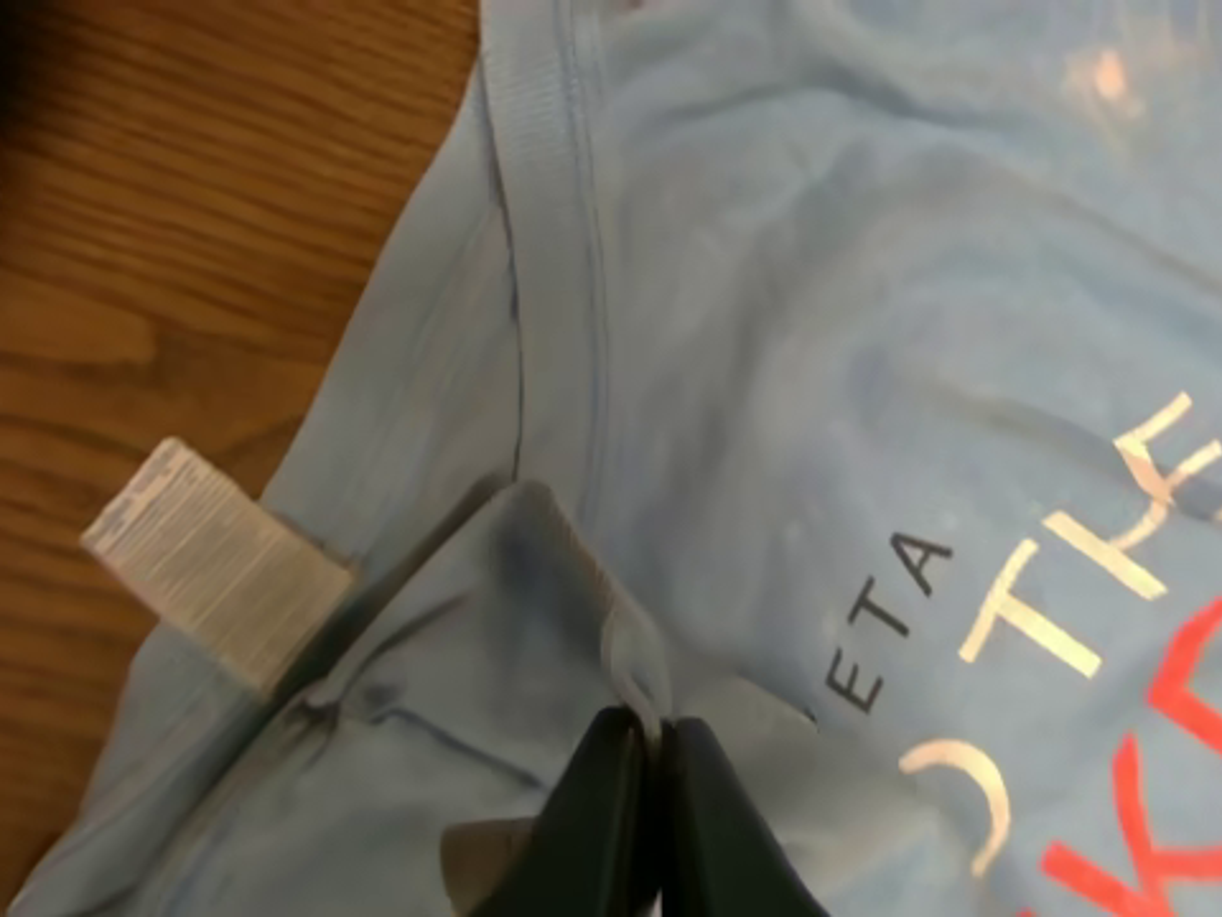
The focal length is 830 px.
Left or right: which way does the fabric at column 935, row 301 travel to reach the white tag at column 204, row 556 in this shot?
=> left
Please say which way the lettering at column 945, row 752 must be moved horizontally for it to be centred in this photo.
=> left
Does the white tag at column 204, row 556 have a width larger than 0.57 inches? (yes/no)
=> yes
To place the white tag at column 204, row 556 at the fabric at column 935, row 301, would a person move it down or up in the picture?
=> up
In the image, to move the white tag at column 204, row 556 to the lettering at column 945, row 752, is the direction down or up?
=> down
